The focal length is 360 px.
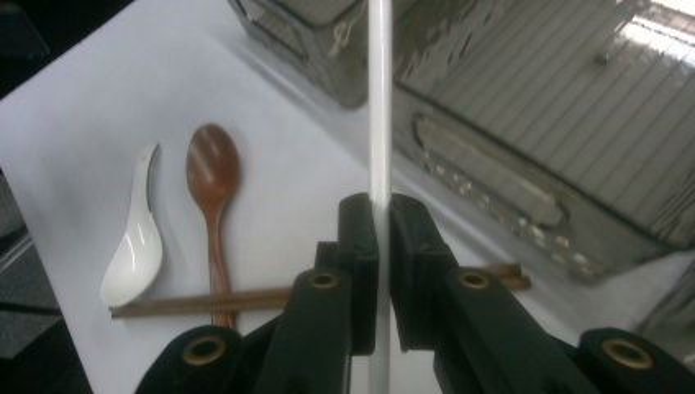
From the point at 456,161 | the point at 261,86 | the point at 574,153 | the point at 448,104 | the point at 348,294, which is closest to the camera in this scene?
the point at 348,294

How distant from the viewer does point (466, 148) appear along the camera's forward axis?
0.165 metres

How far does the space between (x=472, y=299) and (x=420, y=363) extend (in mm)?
143

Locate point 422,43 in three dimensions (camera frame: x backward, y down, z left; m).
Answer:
(-0.211, -0.091, -0.045)

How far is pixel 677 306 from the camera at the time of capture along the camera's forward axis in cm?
16.7

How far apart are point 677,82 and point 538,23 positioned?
0.092 meters

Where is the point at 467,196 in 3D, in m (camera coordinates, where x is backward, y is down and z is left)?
(-0.207, -0.001, -0.070)

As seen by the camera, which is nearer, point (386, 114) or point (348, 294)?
point (348, 294)

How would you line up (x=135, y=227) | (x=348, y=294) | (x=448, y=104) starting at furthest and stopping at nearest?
(x=135, y=227), (x=448, y=104), (x=348, y=294)

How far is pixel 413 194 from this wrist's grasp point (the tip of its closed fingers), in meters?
0.119

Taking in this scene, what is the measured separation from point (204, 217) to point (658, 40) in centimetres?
32.4

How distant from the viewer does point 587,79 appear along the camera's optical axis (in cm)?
22.7

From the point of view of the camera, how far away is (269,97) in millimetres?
286

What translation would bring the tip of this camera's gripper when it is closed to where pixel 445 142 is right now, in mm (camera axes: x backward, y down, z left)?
(-63, -34, -39)

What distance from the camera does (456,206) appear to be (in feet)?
0.707

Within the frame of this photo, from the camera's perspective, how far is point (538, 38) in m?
0.248

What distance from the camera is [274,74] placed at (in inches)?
11.61

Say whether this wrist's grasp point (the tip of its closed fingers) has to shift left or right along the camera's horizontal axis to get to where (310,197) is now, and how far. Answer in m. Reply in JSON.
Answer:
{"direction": "left", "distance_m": 0.033}

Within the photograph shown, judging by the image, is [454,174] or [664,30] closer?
[454,174]

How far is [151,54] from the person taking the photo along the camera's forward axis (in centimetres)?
34.3

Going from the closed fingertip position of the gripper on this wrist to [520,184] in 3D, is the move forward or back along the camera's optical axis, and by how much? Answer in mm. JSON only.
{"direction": "forward", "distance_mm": 41}

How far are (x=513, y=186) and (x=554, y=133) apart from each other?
0.284 feet

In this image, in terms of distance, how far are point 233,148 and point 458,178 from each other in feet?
0.516

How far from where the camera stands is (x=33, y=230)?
0.942 feet

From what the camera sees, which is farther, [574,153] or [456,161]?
[574,153]

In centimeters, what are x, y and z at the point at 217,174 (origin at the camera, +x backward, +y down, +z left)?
(-24.7, -1.5, 9.0)
